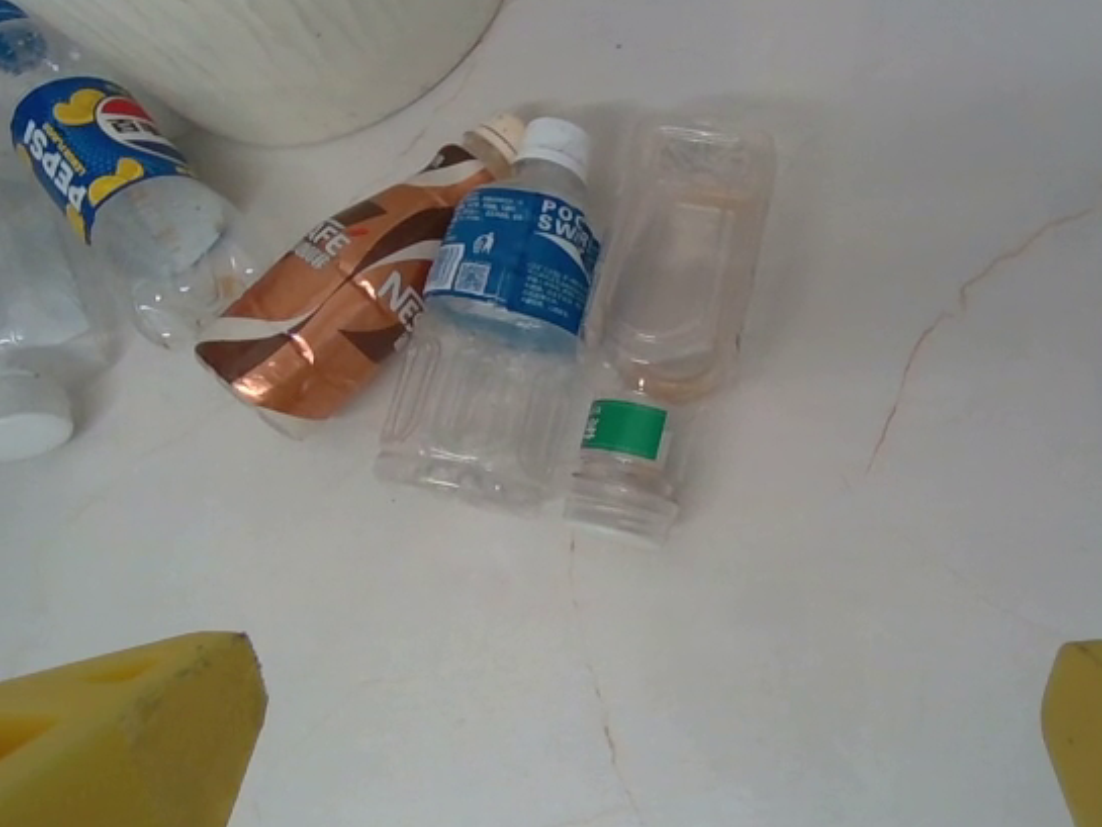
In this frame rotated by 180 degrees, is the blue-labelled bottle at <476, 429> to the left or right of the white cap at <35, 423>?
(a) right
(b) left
(b) left
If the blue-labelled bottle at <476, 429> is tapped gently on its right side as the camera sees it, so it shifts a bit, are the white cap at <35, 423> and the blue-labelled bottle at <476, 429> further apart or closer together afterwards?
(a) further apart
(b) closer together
(b) closer together
